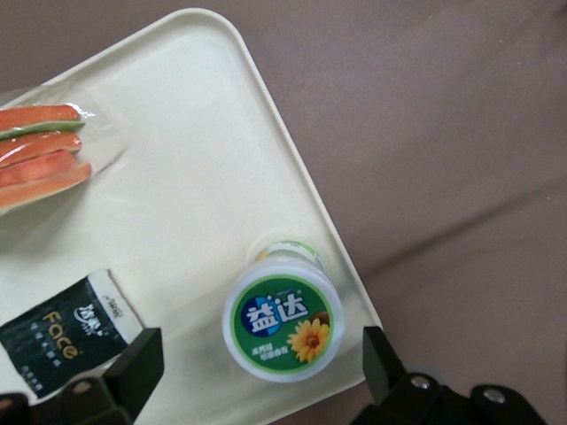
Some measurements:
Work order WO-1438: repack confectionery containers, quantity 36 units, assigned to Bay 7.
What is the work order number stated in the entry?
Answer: The work order number is WO-1438.
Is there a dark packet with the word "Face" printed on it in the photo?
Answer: Yes, there is.
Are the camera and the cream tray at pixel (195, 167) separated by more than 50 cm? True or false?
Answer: false
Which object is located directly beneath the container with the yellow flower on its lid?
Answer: The container is resting on a cream-coloured tray.
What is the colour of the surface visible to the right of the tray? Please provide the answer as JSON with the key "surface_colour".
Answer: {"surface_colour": "greyish brown"}
